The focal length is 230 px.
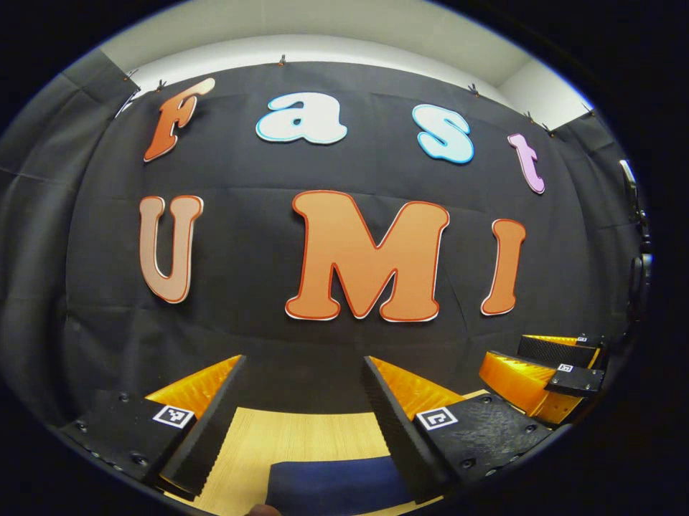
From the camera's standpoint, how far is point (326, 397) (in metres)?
0.238

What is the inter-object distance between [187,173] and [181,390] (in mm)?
292

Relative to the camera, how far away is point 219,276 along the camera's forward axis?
0.239 metres

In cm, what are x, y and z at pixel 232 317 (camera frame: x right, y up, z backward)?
(-13.1, -8.2, -24.0)

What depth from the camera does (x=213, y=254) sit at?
23.7 centimetres

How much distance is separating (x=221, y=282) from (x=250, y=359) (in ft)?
0.371

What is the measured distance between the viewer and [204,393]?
3.23 inches

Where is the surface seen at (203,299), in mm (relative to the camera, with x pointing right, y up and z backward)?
(-171, -58, -239)

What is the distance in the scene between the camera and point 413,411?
7.9 centimetres

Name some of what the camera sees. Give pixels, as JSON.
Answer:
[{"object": "wooden table", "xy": [300, 437]}, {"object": "folded jeans", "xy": [336, 484]}]

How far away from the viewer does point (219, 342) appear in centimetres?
23.9

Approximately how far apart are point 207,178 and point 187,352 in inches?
10.93

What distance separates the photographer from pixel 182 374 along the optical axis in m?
0.253

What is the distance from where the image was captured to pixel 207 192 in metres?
0.234
